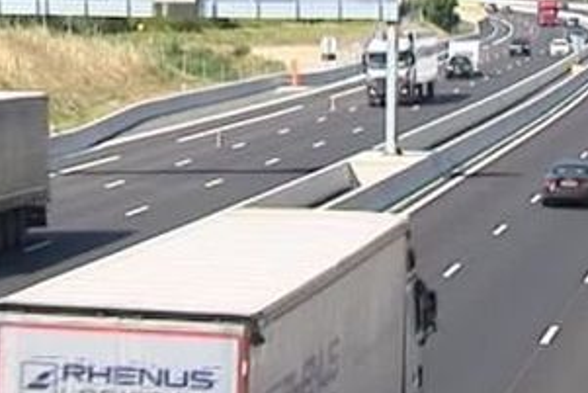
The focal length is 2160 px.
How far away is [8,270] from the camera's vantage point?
131ft

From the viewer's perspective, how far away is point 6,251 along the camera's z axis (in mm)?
43168

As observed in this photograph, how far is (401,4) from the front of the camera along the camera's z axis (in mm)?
71896

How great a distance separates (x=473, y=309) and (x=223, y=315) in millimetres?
22189

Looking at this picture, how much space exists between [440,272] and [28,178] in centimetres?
912

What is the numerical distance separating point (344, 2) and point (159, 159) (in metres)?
9.67

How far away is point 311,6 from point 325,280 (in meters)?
59.7

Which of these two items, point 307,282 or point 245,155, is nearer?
point 307,282

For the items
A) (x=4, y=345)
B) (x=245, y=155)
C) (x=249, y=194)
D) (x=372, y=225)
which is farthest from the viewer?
(x=245, y=155)

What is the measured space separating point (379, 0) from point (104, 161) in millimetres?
10908

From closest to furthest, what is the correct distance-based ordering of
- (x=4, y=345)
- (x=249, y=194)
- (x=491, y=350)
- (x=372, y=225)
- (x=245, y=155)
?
(x=4, y=345) < (x=372, y=225) < (x=491, y=350) < (x=249, y=194) < (x=245, y=155)

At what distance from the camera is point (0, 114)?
141 feet

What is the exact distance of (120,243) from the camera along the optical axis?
4388 cm

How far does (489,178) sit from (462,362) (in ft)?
103

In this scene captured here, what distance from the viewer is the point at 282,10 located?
249ft

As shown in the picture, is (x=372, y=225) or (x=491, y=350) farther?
(x=491, y=350)

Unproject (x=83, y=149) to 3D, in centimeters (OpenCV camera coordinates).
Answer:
(-697, -155, 7172)

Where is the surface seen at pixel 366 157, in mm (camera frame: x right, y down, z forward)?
(1926, -1041, 57680)

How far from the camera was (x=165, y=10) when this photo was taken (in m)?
77.4

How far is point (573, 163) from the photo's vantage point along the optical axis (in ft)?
177

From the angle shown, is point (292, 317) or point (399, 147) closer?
point (292, 317)

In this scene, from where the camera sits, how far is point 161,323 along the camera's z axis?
44.3 feet

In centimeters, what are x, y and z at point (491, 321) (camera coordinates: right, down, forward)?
(312, 198, 3415)
